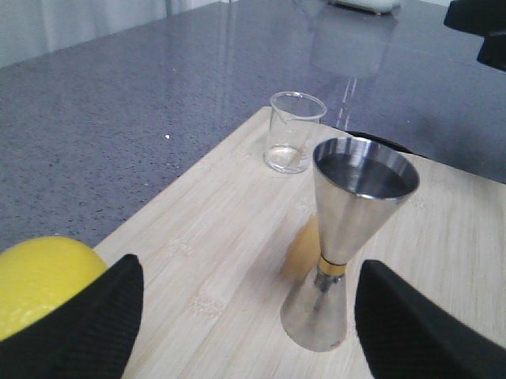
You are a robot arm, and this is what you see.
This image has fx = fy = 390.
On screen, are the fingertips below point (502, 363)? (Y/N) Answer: N
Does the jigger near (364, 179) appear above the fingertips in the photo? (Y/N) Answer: Y
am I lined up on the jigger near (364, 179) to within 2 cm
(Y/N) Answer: N
